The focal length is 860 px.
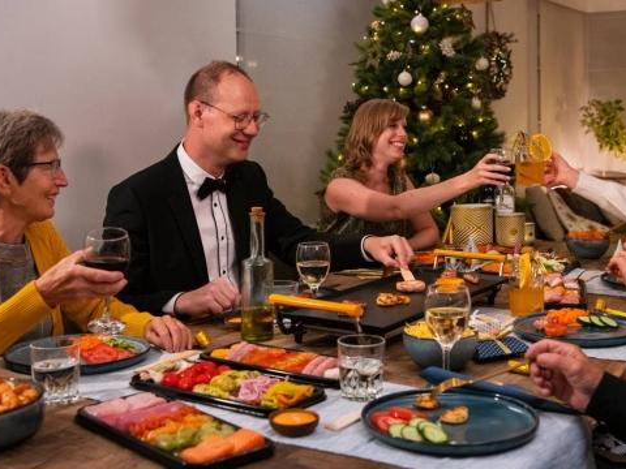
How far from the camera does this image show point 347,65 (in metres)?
6.41

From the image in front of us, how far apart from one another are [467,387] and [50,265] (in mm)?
1296

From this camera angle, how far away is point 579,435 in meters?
1.59

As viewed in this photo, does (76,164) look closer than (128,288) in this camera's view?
No

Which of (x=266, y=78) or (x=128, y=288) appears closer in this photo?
(x=128, y=288)

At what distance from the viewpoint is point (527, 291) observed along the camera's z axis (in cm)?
244

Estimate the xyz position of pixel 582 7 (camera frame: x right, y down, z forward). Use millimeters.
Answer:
(3388, -2863, 10705)

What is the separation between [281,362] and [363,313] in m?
0.31

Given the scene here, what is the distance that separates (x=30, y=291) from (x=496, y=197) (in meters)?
2.63

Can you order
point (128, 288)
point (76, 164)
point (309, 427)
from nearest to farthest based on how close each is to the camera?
point (309, 427), point (128, 288), point (76, 164)

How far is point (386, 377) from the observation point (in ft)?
6.19

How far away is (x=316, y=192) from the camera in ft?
19.5

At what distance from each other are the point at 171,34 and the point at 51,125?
2.32 metres

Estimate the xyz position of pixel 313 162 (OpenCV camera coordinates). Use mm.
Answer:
(5, -513, 6080)

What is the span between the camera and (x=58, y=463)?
143 cm

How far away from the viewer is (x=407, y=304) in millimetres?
2303

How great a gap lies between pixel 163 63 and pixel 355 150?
110 centimetres

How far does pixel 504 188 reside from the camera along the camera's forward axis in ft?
12.1

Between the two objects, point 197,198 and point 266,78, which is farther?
point 266,78

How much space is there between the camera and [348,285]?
9.70 ft

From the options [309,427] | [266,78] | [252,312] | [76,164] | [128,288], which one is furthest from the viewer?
[266,78]

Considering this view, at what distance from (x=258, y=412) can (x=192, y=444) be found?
0.71 feet

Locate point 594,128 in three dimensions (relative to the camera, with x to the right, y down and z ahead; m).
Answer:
(3.46, -1.31, 10.47)
